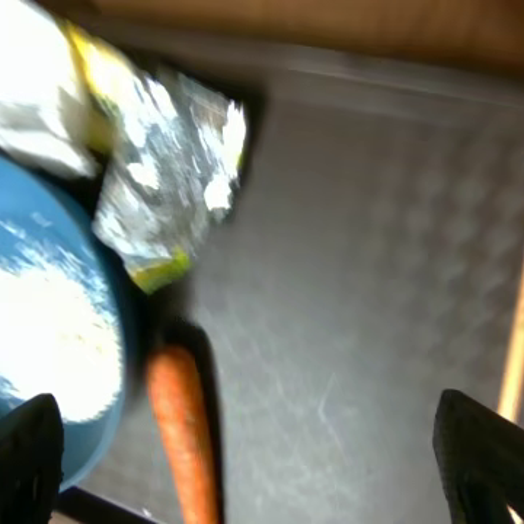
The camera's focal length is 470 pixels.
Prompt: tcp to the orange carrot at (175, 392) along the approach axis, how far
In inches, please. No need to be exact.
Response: 5 inches

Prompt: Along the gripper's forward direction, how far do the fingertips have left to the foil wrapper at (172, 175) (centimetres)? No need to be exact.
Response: 15 centimetres

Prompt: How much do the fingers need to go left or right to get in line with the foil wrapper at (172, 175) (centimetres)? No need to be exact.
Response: left 3 centimetres

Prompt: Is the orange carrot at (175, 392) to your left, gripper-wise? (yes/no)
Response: yes

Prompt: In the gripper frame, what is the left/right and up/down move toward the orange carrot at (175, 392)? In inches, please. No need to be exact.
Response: left 1 inch, down 4 inches

